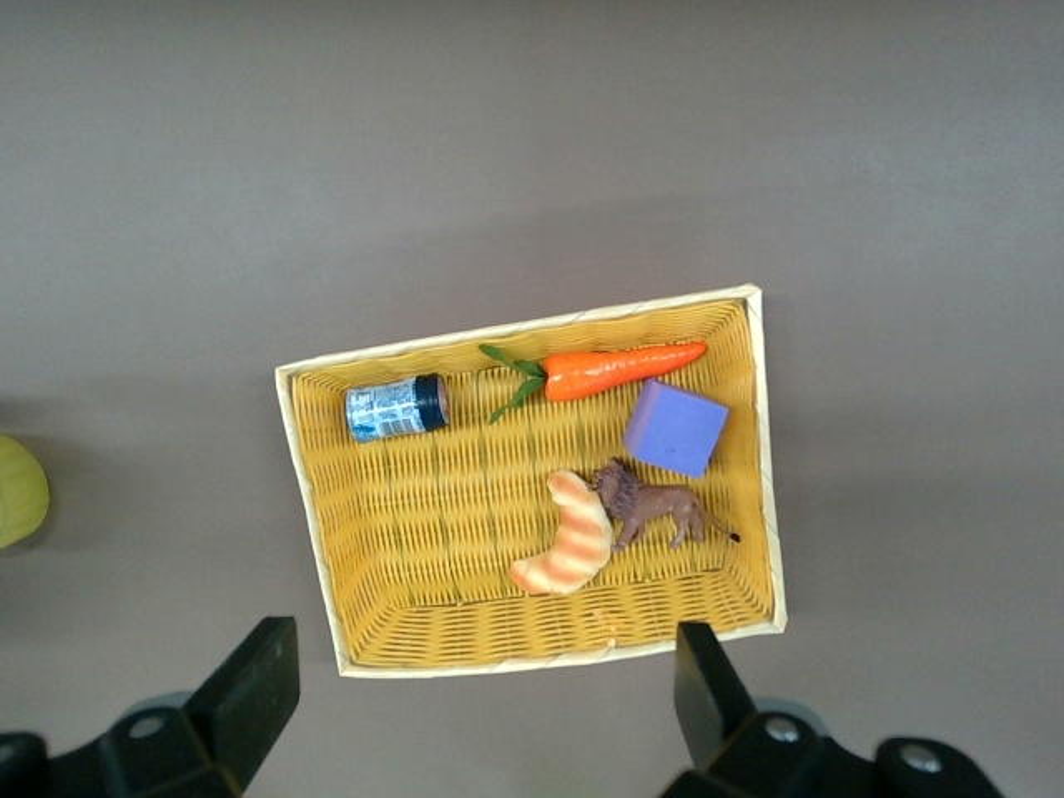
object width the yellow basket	383 mm.
